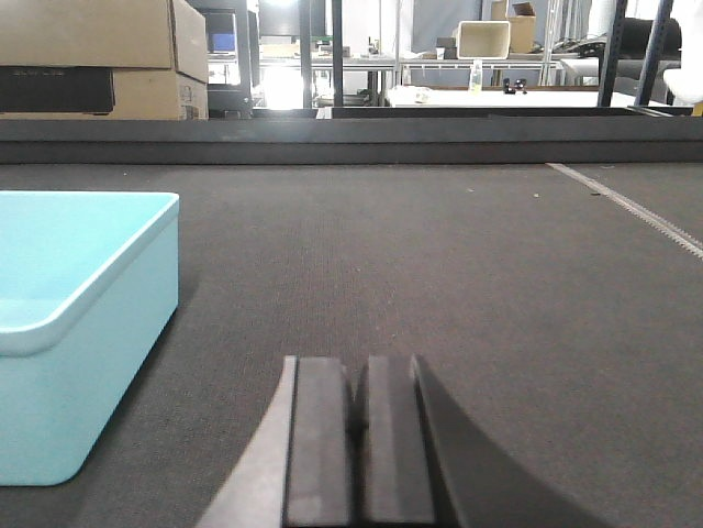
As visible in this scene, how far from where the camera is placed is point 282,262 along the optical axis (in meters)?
0.571

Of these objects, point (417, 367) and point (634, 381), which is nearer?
point (417, 367)

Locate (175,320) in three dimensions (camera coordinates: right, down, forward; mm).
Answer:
(-148, 62, 459)

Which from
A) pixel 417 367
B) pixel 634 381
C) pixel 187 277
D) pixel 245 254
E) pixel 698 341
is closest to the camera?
pixel 417 367

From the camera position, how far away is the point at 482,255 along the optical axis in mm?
585

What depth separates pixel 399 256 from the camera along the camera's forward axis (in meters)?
0.586

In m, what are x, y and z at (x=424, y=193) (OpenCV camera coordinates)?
(0.109, -0.080, 0.805)

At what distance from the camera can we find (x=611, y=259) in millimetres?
579

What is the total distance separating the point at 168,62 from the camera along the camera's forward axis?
949 millimetres

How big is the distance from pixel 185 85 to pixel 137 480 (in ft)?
2.821

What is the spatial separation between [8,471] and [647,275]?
0.544 m

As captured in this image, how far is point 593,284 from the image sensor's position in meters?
0.522

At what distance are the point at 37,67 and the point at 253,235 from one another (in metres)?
0.583

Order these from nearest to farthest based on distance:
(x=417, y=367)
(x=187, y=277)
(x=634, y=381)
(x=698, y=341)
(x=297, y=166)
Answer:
(x=417, y=367) → (x=634, y=381) → (x=698, y=341) → (x=187, y=277) → (x=297, y=166)

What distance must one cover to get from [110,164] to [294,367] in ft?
3.174

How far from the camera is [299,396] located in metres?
0.098

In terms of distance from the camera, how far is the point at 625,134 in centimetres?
100.1

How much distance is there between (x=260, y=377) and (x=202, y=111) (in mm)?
889

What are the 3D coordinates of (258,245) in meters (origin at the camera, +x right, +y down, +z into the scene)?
(-0.104, -0.001, 0.613)

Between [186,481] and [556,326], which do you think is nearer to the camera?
[186,481]

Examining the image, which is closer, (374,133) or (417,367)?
(417,367)

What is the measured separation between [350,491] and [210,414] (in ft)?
0.979

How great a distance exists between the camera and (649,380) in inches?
15.00
